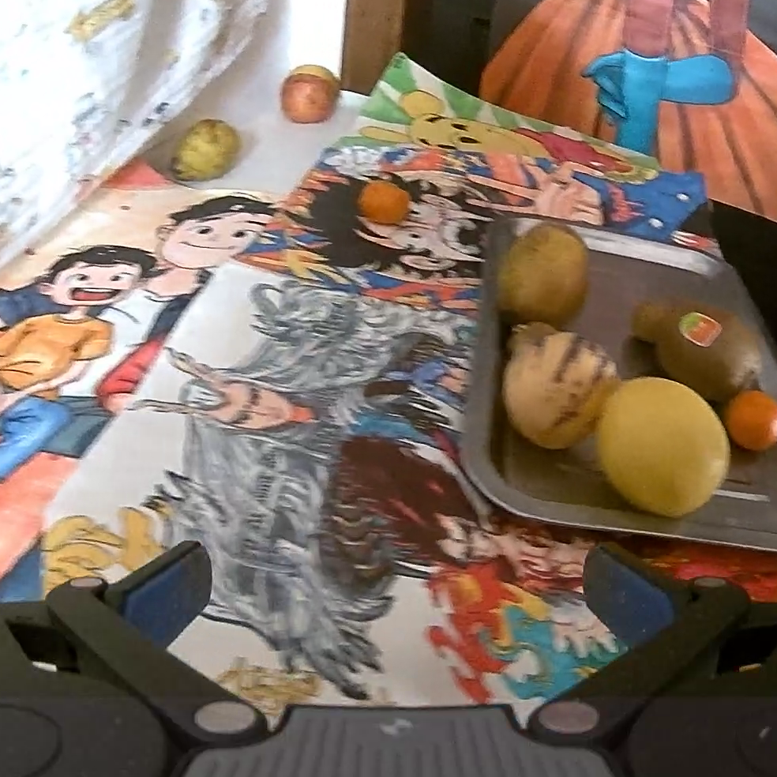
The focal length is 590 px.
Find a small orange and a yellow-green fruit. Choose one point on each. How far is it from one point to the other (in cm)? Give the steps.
Small orange: pixel (385, 203), depth ≈ 41.2 cm
Yellow-green fruit: pixel (208, 150), depth ≈ 43.7 cm
Gap across the image ≈ 16.2 cm
Depth gap = 43.7 - 41.2 = 2.5 cm
Straight-line distance = √(gap across the image² + depth gap²) = √(16.2² + 2.5²) = 16.4 cm
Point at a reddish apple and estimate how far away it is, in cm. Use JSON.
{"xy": [308, 92], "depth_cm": 58.4}
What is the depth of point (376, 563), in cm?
19.9
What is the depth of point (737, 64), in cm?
71.3
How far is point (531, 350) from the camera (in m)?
0.25
